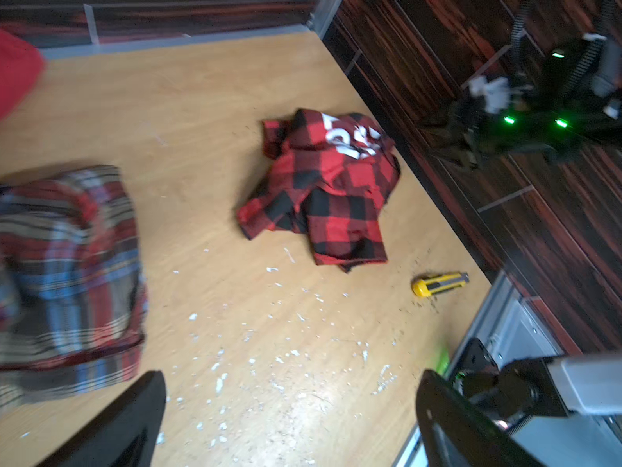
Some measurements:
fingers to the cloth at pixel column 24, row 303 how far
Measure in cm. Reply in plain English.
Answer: approx 24.9 cm
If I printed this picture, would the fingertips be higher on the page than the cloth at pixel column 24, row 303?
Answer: No.
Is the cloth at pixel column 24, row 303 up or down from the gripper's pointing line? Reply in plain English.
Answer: Move down.
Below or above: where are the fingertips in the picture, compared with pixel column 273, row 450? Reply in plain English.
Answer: The fingertips appear above pixel column 273, row 450 in the picture.
